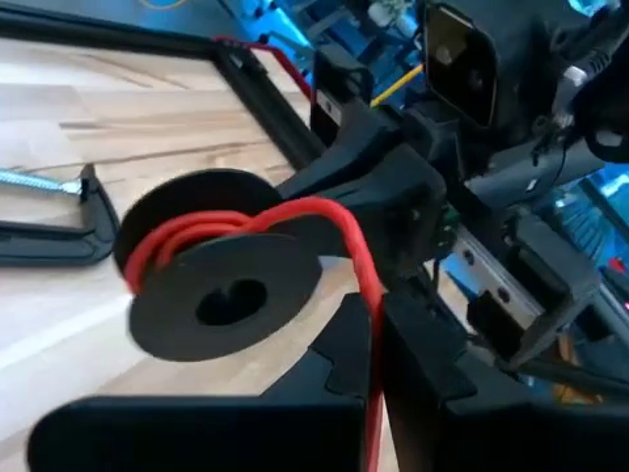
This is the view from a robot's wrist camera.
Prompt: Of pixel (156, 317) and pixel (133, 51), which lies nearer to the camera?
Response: pixel (156, 317)

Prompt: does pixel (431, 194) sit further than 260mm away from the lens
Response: nope

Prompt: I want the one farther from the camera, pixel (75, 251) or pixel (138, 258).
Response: pixel (75, 251)

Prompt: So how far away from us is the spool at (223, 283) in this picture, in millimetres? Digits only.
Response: 138

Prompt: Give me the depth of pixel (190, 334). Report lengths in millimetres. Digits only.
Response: 151

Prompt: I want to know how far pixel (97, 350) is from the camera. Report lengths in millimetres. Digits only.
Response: 280

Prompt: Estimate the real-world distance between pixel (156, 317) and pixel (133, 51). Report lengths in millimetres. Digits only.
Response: 456

